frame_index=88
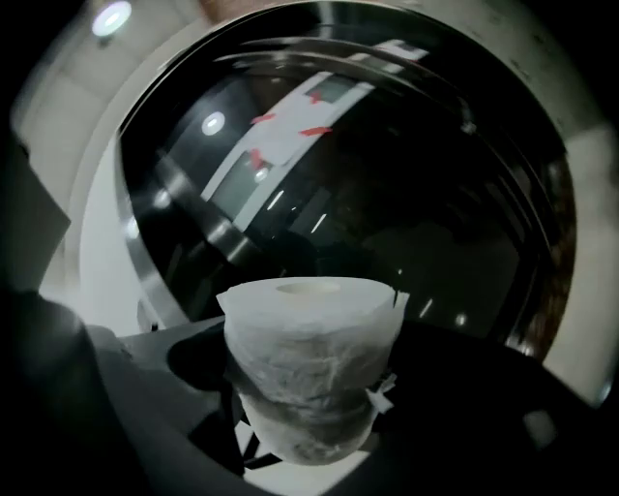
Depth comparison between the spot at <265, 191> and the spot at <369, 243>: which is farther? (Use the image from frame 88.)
spot at <265, 191>

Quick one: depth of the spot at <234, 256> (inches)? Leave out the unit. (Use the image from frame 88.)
15.3

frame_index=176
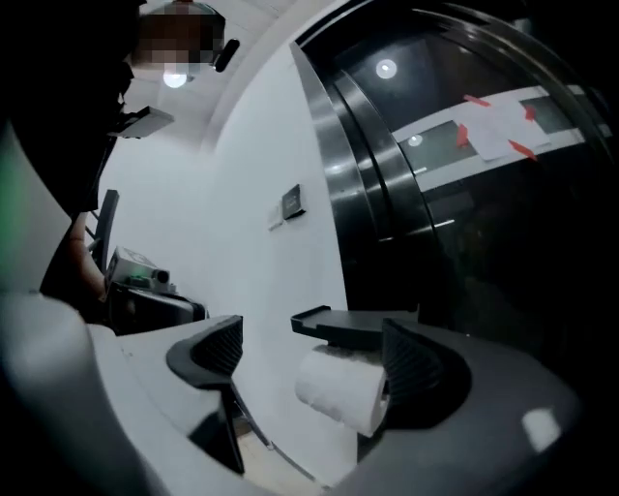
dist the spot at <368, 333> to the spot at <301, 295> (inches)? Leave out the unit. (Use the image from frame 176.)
11.0

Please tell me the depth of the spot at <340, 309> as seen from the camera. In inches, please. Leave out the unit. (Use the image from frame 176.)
11.5

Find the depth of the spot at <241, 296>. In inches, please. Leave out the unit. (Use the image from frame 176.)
25.1

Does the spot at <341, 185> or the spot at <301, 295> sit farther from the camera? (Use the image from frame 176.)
spot at <301, 295>

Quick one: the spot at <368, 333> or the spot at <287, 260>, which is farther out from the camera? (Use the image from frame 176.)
spot at <287, 260>

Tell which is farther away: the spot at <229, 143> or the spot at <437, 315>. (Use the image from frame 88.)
spot at <229, 143>

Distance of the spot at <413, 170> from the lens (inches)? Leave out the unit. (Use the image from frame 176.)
14.1

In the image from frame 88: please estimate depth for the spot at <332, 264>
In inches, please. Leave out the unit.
14.1

